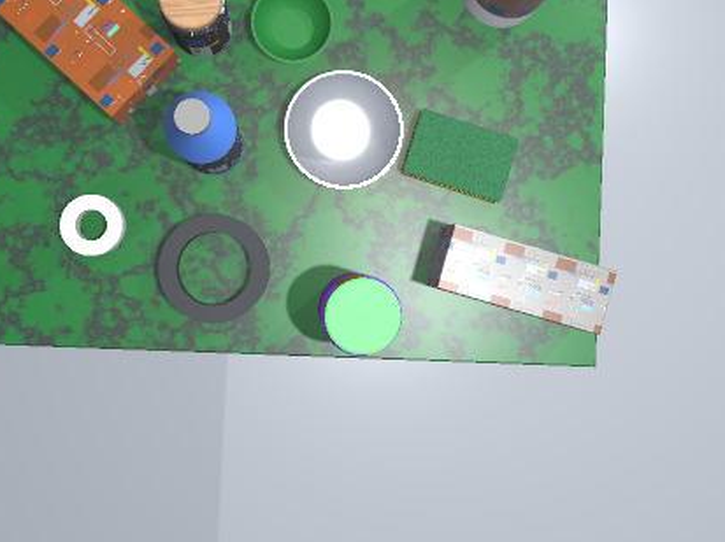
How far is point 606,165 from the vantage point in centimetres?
184.5

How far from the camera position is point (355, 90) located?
97.4 cm

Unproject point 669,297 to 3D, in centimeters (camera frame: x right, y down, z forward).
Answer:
(61.1, 5.1, 185.7)

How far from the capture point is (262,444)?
71.08 inches

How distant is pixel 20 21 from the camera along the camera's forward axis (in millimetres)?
906

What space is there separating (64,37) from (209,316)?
31.2 centimetres

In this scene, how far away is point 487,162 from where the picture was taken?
969mm

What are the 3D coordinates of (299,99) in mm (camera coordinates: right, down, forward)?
(-65, -178, 957)

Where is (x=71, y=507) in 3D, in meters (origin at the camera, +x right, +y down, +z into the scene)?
(-0.545, 0.442, 1.782)

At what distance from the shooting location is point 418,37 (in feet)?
3.25

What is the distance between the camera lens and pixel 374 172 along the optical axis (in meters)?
0.97

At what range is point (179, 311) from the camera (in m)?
0.95

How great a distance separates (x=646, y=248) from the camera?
1853mm
